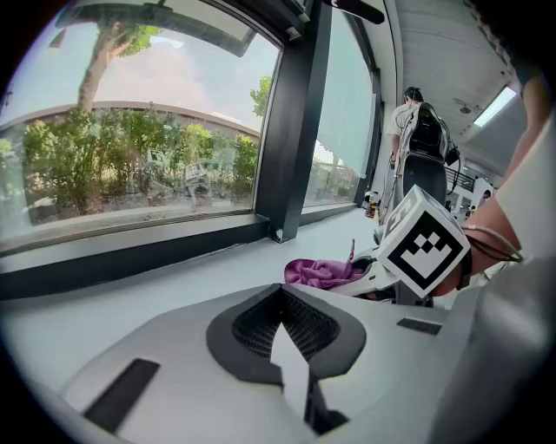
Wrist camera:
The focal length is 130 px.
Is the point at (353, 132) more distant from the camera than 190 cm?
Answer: No.
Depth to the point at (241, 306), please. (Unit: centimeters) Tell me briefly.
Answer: The depth of the point at (241, 306) is 6.9 cm.
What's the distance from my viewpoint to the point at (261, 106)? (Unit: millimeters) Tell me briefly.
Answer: Along the camera's viewing axis, the point at (261, 106) is 297 mm out.
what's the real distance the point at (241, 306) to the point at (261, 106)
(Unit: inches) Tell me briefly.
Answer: Going straight from the point at (241, 306) to the point at (261, 106) covers 17.3 in.
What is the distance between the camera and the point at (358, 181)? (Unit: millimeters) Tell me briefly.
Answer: The estimated depth of the point at (358, 181) from the camera is 1522 mm.
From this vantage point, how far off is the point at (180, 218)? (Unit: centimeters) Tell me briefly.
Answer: The point at (180, 218) is at a depth of 24.2 cm.
